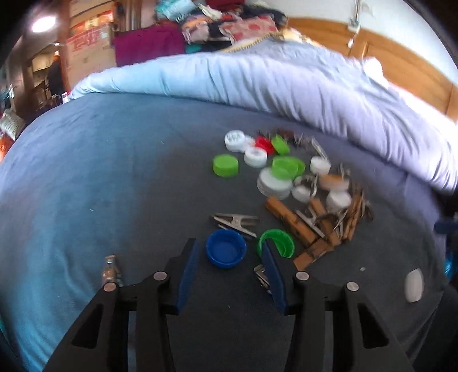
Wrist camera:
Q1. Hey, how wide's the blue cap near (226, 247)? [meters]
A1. Around 0.031 m, I'd say.

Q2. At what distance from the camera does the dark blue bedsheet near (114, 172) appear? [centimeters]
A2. I'd say 18.8 cm.

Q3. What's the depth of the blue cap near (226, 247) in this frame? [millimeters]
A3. Around 132 mm.

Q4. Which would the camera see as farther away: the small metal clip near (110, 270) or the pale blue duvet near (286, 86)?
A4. The pale blue duvet is further.

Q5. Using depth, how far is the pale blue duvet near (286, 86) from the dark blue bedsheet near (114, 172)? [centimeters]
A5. Straight line: 32.5 cm.

